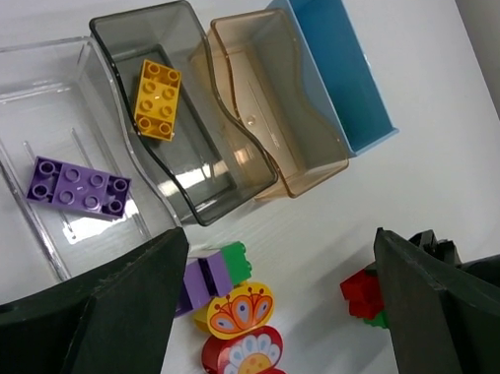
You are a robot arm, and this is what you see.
If paint floods the photo upward from the bottom, does the yellow-orange lego at 160,81 stay clear of it longer than the purple lego at 66,185? Answer: yes
If the gripper moved sideways into the yellow-orange lego at 160,81, which side of the gripper, left or right, would lead into the contact, as the camera sees it? Answer: left
During a left-to-right gripper sweep in the camera's view, is the purple lego at 66,185 reached after or before the gripper's present spot? Answer: before
Measuring the purple lego at 66,185's sideways offset from the gripper along the camera's left-to-right axis, is it negative or positive? Answer: negative
Ranked by vertical place in the image, with rank 1 nearest the top edge, which of the yellow-orange lego at 160,81 or the purple lego at 66,185 has the lower-numbered rank? Answer: the yellow-orange lego
